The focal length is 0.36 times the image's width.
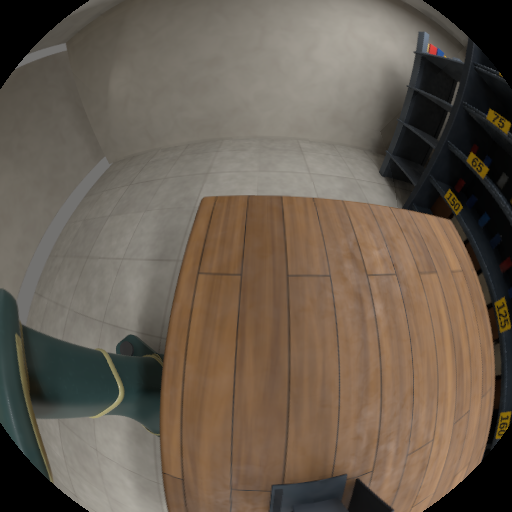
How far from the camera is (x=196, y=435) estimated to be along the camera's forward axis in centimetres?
19.4

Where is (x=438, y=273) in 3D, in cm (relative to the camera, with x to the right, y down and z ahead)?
(51.7, 5.0, 33.6)

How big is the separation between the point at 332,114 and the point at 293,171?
1351 mm

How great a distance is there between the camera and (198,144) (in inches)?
98.53

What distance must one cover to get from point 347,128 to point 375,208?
9.049ft

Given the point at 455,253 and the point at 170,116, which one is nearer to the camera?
the point at 455,253

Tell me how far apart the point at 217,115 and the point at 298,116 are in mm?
1209

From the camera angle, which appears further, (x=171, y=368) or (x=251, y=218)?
(x=251, y=218)

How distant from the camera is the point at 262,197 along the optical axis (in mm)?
480

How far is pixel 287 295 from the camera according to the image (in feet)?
1.097

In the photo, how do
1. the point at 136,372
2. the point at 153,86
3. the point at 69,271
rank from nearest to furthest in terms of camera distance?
the point at 136,372
the point at 69,271
the point at 153,86

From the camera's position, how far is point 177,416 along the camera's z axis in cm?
21.2

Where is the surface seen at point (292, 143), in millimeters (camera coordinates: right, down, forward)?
(555, -1710, 2401)

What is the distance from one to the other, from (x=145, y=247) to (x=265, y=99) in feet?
8.084

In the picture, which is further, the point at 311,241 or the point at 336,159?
the point at 336,159

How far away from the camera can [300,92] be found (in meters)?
1.798

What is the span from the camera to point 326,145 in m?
2.414

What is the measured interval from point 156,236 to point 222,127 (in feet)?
6.701

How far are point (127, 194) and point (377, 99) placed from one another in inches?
151.14

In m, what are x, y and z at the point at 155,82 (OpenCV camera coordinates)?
(-1.469, -2.536, 1.530)

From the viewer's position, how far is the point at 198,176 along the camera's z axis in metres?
1.951

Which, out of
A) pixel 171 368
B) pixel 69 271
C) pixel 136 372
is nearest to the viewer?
pixel 171 368

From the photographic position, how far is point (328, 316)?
309 mm
